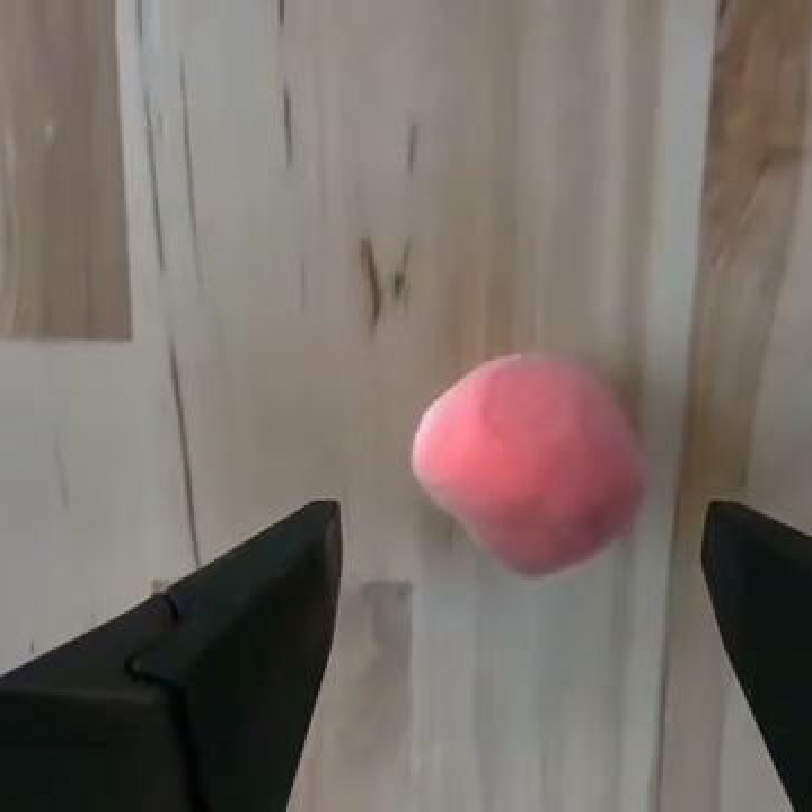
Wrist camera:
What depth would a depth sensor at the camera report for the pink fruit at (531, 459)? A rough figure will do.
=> 10 centimetres
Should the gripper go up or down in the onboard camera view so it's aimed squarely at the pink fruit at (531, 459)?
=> up
